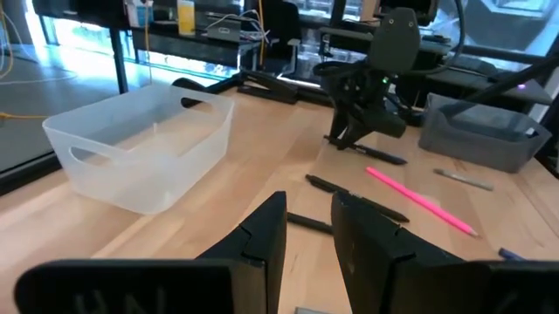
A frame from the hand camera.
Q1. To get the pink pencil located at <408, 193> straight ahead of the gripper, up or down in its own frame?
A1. down

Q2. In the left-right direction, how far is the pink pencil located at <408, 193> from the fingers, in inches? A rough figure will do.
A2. right 7 inches

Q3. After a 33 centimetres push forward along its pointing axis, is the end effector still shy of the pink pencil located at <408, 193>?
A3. no

